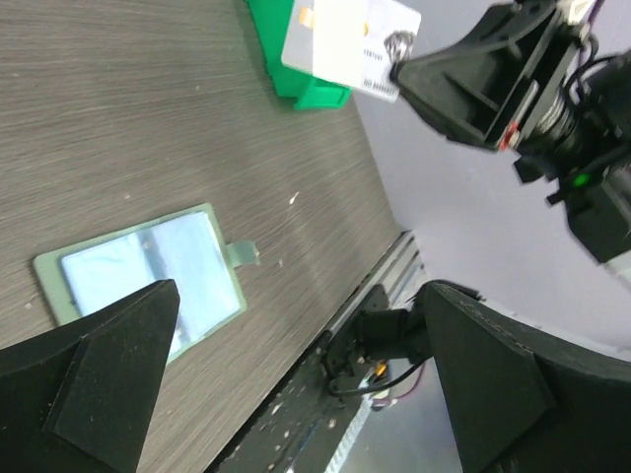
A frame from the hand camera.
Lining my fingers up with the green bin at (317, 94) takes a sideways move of 0.017m to the right.
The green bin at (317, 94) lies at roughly 0.523m from the camera.
